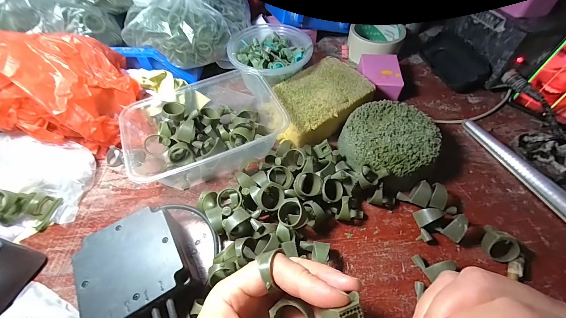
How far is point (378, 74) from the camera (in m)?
0.352
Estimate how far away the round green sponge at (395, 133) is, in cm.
29.1
